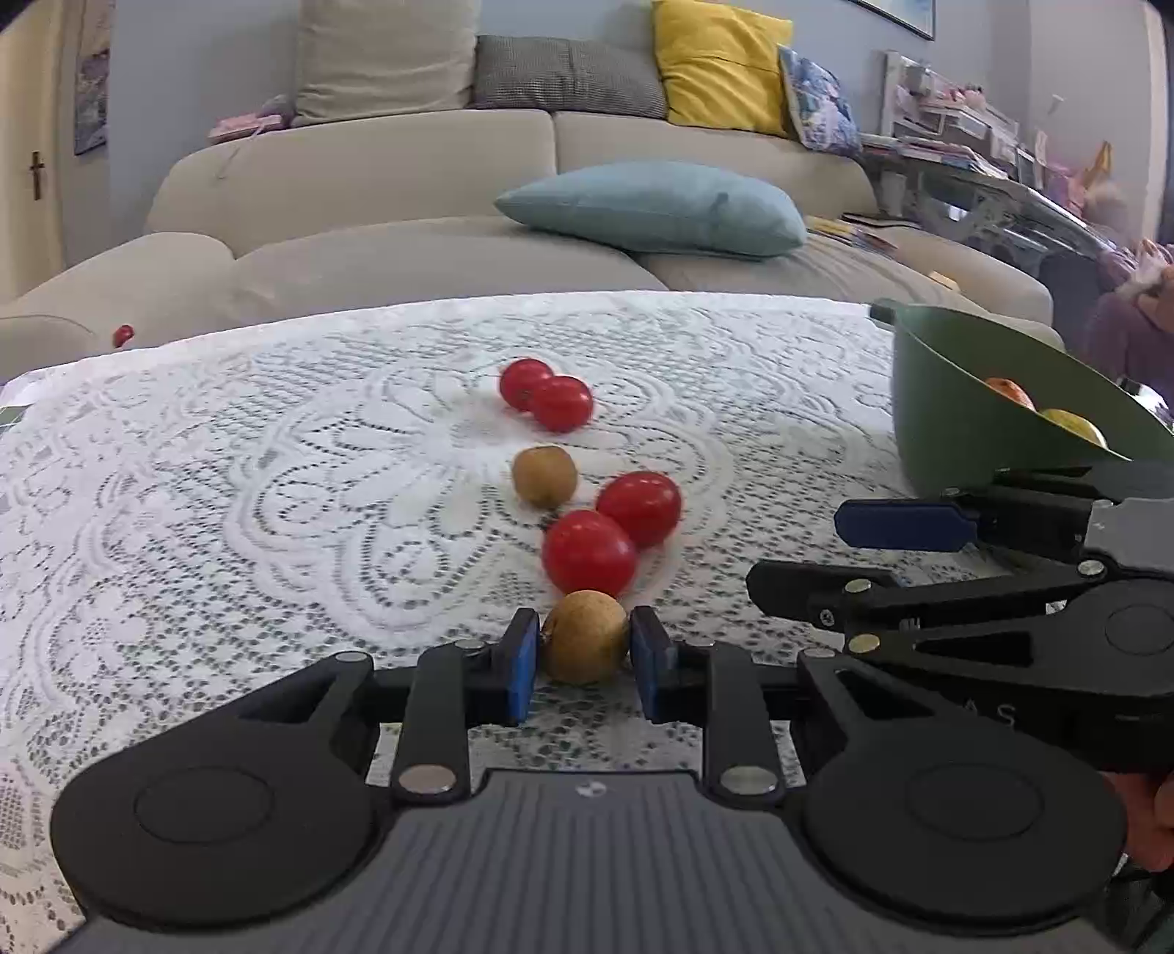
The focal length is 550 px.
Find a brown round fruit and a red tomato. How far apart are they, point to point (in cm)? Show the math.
Brown round fruit: at (585, 630), depth ≈ 14.0 cm
Red tomato: at (588, 551), depth ≈ 17.6 cm
Offset across the image ≈ 1.7 cm
Depth offset = 17.6 − 14.0 = 3.6 cm
Straight-line distance = √(offset across the image² + depth offset²) = √(1.7² + 3.6²) = 4.0 cm
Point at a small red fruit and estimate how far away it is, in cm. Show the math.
Position in the image: (560, 402)
Opposite edges: (530, 404), (593, 404)
Span in the image = 593 − 530 = 63 px
Real span ≈ 3.2 cm
Distance = focal length × real span ÷ span in the image = 550 × 3.2 ÷ 63 = 27.9 cm
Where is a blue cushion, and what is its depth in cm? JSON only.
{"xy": [633, 207], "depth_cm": 69.7}
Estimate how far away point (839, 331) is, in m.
0.49
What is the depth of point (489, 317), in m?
0.45
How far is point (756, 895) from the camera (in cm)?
4.2
